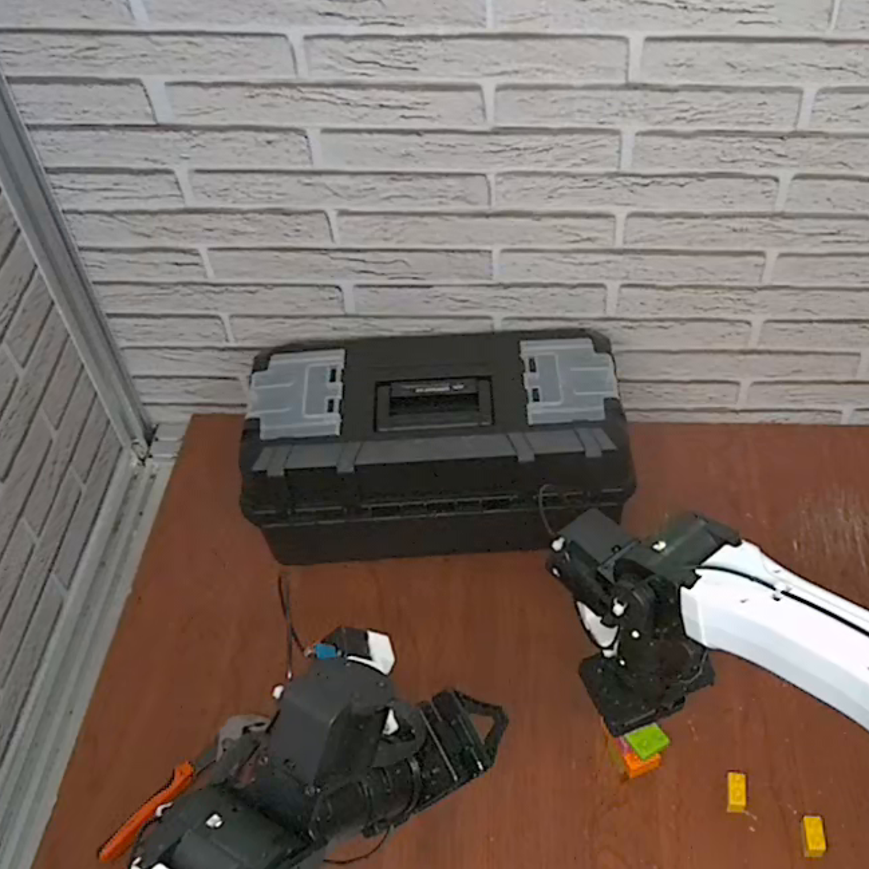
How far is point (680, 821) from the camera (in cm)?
91.7
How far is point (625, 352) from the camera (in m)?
1.166
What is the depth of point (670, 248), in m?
1.065
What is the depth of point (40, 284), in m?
1.044
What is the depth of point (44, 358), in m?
1.052
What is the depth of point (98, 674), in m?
1.008
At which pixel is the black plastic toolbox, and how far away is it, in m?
(509, 442), 0.986 m
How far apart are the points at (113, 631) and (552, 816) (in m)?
0.521
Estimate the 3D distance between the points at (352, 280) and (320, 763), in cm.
67.7
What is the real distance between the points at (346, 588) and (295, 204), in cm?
41.6
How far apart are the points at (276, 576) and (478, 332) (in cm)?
36.6
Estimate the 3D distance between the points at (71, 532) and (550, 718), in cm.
59.9
